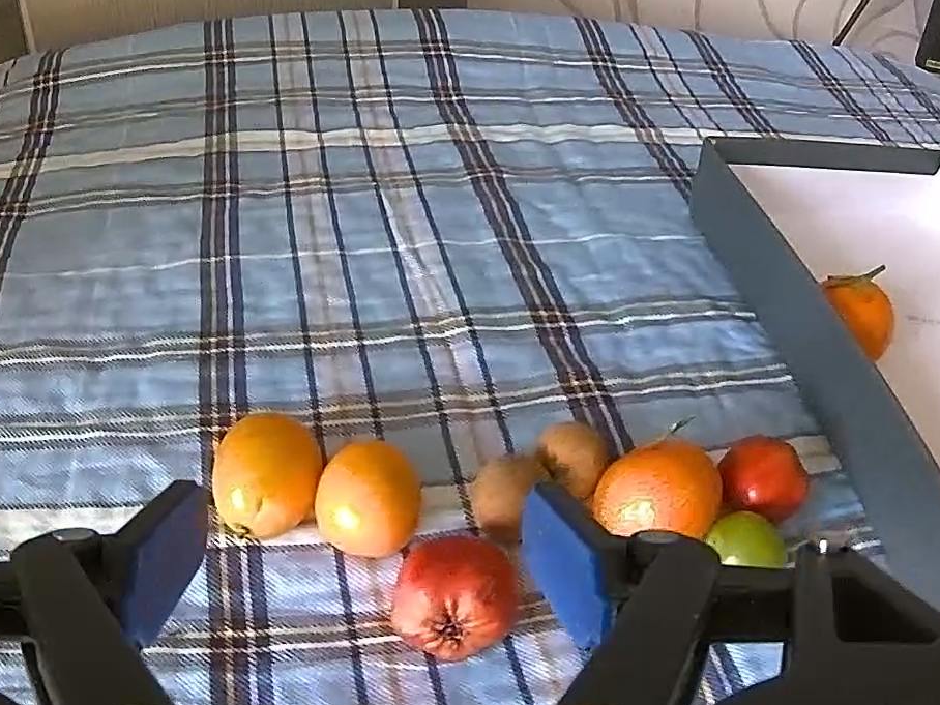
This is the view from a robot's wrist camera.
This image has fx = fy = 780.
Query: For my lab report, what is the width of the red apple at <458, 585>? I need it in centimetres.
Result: 3.1
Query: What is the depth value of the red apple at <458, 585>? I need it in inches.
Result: 7.2
